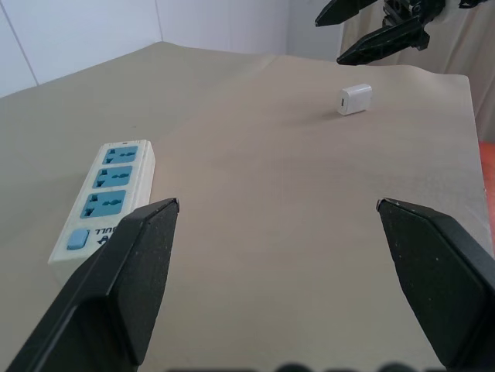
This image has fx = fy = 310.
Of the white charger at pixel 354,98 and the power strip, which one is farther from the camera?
the white charger
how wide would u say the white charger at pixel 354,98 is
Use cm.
approximately 5.4 cm
